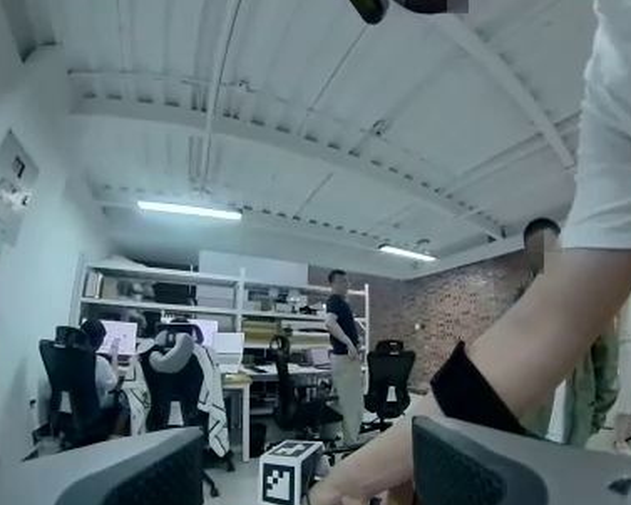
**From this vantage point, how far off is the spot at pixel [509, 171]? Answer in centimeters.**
236.1cm.

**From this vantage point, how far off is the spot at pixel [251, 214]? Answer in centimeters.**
336.5cm.

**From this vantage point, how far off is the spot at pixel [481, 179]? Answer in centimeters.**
257.6cm.

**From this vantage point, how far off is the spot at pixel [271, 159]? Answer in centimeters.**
250.4cm.

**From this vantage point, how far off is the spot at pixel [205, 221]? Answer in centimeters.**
340.2cm.

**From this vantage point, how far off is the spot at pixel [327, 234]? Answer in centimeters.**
380.3cm.

